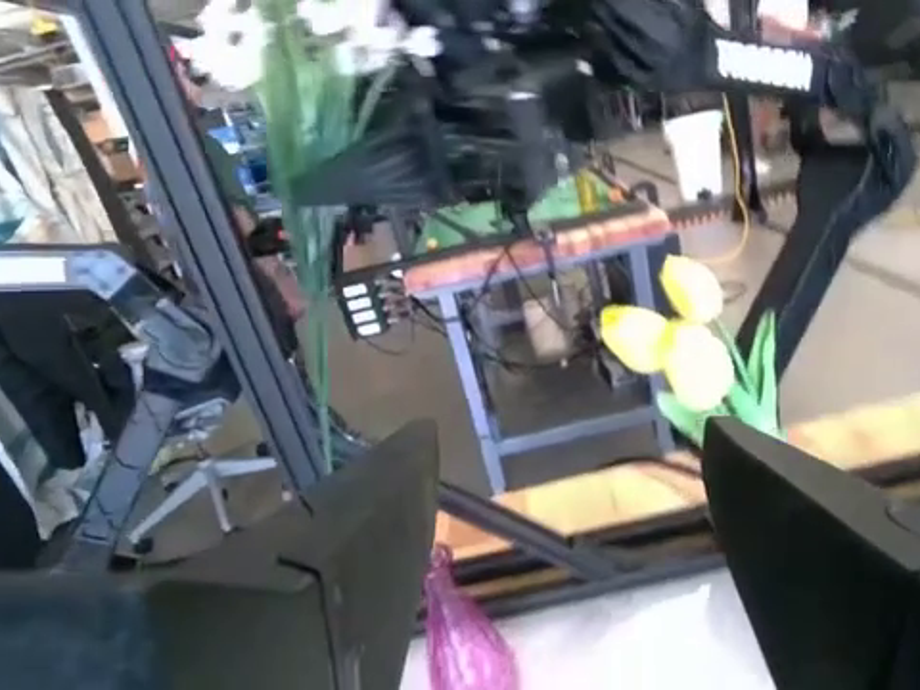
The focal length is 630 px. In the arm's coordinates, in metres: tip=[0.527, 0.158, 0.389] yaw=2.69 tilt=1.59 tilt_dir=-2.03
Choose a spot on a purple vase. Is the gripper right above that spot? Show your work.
Purple vase: at (470, 658)
Spot straight below the gripper: below the image
Offset right in the image ~ -0.124 m
Offset up in the image ~ 0.269 m
Image right, in the arm's axes = (cos(yaw), sin(yaw)) = (cos(2.69), sin(2.69)) = (-0.900, 0.436)
Image up, in the arm's axes = (-sin(yaw), cos(yaw)) = (-0.436, -0.900)
Move = offset right * image right + offset up * image up = -0.124 * (-0.900, 0.436) + 0.269 * (-0.436, -0.900) = (-0.006, -0.296) m
Target = tip + move = (0.527, 0.158) + (-0.006, -0.296) = (0.521, -0.138) m
Length of the move = sqrt((-0.006)**2 + (-0.296)**2) = 0.296 m
Lined up (within 0.02 m)? 0.296 >= 0.02, so no
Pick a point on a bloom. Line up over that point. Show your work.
Bloom: at (689, 278)
Spot straight below the gripper: below the image
Offset right in the image ~ 0.092 m
Offset up in the image ~ 0.300 m
Image right, in the arm's axes = (cos(yaw), sin(yaw)) = (cos(2.69), sin(2.69)) = (-0.900, 0.436)
Image up, in the arm's axes = (-sin(yaw), cos(yaw)) = (-0.436, -0.900)
Move = offset right * image right + offset up * image up = 0.092 * (-0.900, 0.436) + 0.300 * (-0.436, -0.900) = (-0.214, -0.230) m
Target = tip + move = (0.527, 0.158) + (-0.214, -0.230) = (0.313, -0.072) m
Length of the move = sqrt((-0.214)**2 + (-0.230)**2) = 0.314 m
Already lined up (within 0.02 m)? 0.314 >= 0.02, so no
